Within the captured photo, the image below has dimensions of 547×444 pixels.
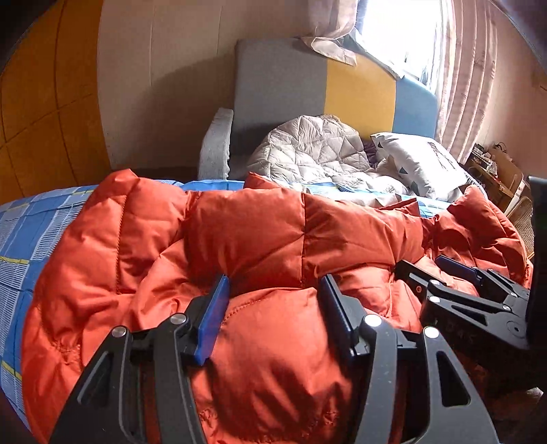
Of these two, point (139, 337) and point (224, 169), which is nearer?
point (139, 337)

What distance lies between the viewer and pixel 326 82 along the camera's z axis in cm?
69.0

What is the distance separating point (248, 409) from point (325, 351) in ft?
0.122

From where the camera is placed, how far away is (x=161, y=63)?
75.0 centimetres

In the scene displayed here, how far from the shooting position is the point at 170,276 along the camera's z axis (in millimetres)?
111

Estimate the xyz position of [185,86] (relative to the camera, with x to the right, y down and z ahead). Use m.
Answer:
(-0.460, -0.760, 0.868)

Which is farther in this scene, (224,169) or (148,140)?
(148,140)

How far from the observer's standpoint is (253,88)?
2.225ft

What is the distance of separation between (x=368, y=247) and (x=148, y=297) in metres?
0.138

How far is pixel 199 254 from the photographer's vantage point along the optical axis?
126mm

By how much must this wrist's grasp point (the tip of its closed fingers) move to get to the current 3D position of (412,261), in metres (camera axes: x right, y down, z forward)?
(0.129, -0.005, 0.030)

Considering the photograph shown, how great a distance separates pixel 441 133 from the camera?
0.884 meters

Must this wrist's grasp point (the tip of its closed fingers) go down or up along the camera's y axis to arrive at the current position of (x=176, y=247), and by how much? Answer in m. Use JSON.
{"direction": "up", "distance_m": 0.023}

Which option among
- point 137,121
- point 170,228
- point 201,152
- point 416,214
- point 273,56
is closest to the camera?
point 170,228

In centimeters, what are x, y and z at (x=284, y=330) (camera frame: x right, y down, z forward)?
(0.5, 4.1, 7.8)

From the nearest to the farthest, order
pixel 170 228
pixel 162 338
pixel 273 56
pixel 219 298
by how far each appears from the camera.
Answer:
pixel 162 338 < pixel 219 298 < pixel 170 228 < pixel 273 56

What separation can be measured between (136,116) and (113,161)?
0.373 meters

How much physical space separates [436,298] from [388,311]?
0.032 metres

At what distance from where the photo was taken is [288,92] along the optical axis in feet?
2.295

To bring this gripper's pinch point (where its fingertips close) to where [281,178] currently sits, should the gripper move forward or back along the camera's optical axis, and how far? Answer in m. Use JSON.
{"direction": "forward", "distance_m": 0.368}

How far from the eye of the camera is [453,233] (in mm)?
172

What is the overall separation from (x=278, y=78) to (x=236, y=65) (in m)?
0.177

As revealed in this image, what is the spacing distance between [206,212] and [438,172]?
775 mm

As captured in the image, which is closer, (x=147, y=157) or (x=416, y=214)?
(x=416, y=214)

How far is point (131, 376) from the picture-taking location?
0.146 ft

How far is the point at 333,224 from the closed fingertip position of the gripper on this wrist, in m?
0.055

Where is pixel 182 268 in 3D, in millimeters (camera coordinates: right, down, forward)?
(-56, 25, 122)
